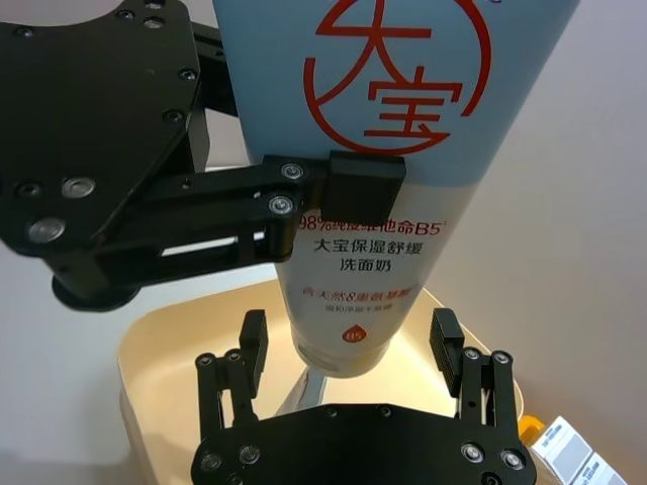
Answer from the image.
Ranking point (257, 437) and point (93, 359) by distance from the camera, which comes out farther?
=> Point (93, 359).
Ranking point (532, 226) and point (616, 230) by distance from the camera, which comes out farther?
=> Point (532, 226).
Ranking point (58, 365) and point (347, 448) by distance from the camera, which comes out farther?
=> Point (58, 365).
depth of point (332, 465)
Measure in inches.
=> ~4.1 in.
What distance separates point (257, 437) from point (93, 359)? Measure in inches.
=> ~13.8 in.
